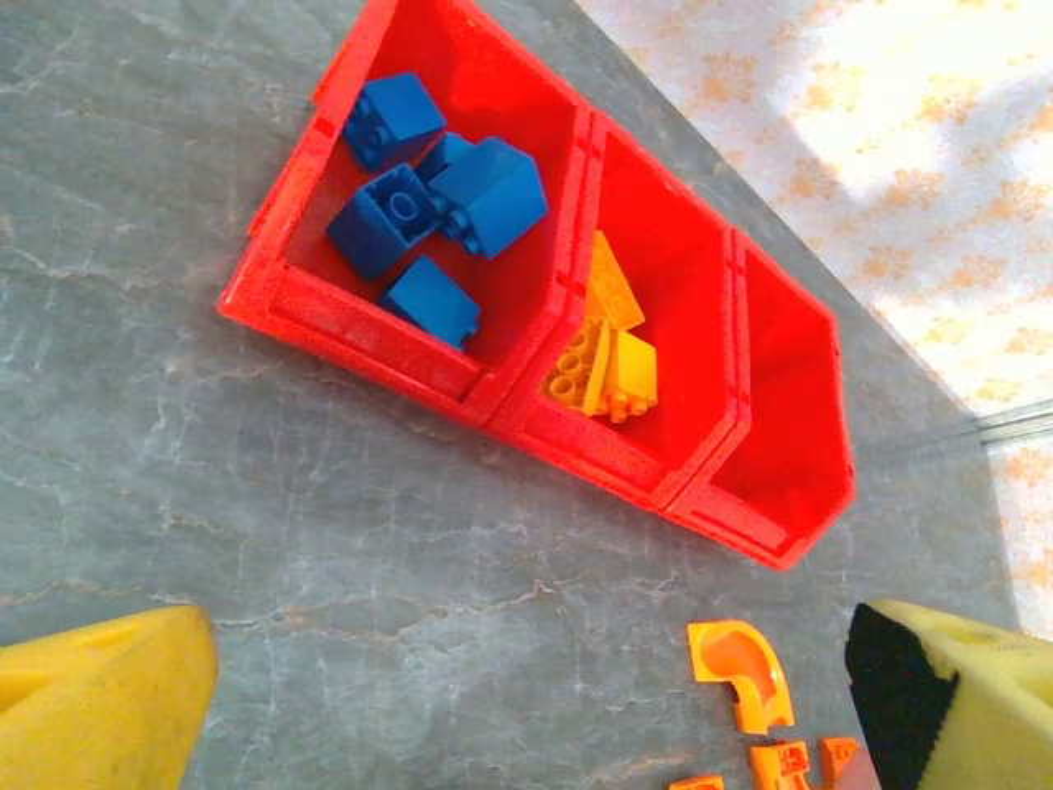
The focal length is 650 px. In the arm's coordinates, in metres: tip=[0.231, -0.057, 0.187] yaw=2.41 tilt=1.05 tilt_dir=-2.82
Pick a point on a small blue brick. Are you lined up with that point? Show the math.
Small blue brick: pixel (397, 119)
Spot straight below the gripper: (195, 658)
Gap right in the picture ≈ 0.039 m
Gap up in the picture ≈ 0.242 m
Picture right, in the arm's axes = (cos(yaw), sin(yaw)) = (cos(2.41), sin(2.41)) = (-0.744, 0.668)
Picture up, in the arm's axes = (-sin(yaw), cos(yaw)) = (-0.668, -0.744)
Move = gap right · picture right + gap up · picture up = 0.039 · (-0.744, 0.668) + 0.242 · (-0.668, -0.744) = (-0.191, -0.154) m
New position = tip + move = (0.231, -0.057) + (-0.191, -0.154) = (0.040, -0.211) m
Length of the move = √((-0.191)² + (-0.154)²) = 0.245 m
Lined up (within 0.02 m)? 0.245 ≥ 0.02, so no
